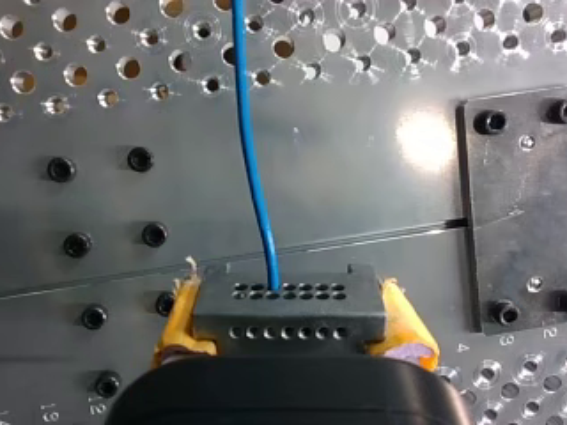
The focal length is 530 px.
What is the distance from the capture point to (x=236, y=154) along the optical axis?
0.21 metres

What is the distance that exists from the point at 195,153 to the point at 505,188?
0.418 ft

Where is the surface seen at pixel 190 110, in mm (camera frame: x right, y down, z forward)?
(-37, -40, 211)

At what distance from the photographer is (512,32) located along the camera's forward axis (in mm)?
216

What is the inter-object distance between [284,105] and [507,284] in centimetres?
12.1

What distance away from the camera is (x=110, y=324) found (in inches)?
8.69

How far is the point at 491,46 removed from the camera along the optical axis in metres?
0.22

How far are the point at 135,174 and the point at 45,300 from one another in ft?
0.21

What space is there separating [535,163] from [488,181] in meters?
0.02

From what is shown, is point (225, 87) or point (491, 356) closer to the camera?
point (225, 87)

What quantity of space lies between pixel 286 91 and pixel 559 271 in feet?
0.45

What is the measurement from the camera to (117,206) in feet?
0.70

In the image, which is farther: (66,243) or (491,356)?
(491,356)

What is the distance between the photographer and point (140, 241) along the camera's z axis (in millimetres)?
217

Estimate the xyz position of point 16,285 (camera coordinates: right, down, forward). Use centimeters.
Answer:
(-10.8, 3.0, 21.5)

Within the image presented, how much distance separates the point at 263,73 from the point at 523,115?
0.346 feet

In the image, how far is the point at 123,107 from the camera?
208mm

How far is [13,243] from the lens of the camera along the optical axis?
213mm

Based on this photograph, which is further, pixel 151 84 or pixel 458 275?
pixel 458 275

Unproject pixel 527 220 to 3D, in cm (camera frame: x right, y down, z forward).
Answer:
(10.1, 0.3, 22.3)

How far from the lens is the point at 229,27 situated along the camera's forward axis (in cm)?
20.7
